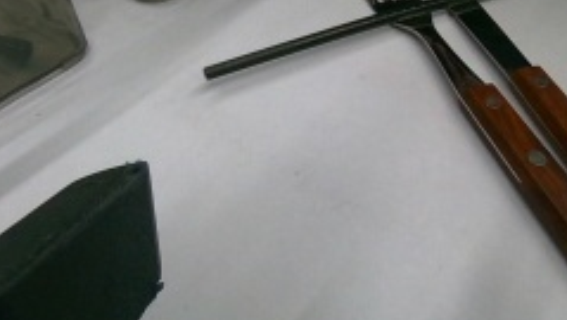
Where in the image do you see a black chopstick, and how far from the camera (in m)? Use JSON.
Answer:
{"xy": [416, 10], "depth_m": 0.210}

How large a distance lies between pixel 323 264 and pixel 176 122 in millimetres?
71

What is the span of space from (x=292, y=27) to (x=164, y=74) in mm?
55

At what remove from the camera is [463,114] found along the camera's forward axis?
178 millimetres

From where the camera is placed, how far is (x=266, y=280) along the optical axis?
0.142m

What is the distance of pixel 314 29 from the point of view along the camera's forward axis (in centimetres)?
20.9

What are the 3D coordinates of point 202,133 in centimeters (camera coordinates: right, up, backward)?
(-2.6, 0.9, -17.5)

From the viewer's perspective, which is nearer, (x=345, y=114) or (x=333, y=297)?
(x=333, y=297)

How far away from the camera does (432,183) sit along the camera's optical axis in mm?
160

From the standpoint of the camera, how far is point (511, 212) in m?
0.152

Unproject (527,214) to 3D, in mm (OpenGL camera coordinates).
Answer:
(76, -17, -151)

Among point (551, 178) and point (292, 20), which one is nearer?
point (551, 178)

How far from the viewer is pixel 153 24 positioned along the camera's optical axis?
211 millimetres

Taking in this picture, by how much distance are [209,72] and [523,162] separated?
0.364 feet

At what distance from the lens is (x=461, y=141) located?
0.171 meters

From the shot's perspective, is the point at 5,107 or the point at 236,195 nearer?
the point at 236,195

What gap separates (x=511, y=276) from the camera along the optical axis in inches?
5.47

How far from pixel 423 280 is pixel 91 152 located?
10.9cm
